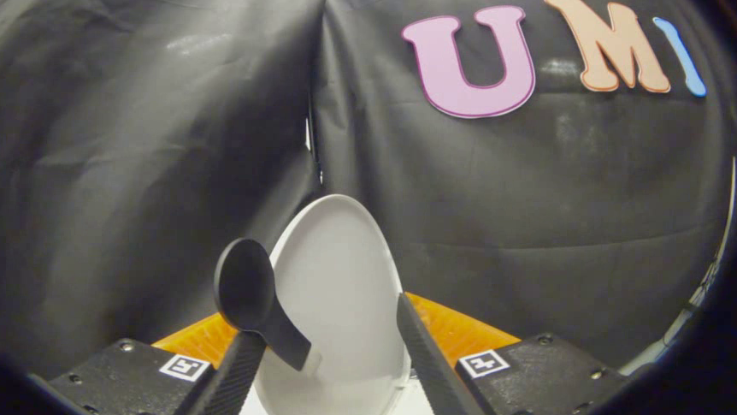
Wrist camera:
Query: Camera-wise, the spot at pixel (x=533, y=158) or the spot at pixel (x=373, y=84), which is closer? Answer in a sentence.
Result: Measured from the camera, the closer of the spot at pixel (x=533, y=158) and the spot at pixel (x=373, y=84) is the spot at pixel (x=533, y=158).
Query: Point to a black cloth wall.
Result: (x=129, y=115)
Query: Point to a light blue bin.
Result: I don't see a light blue bin.
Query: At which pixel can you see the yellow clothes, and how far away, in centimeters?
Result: I don't see the yellow clothes anywhere in the frame.
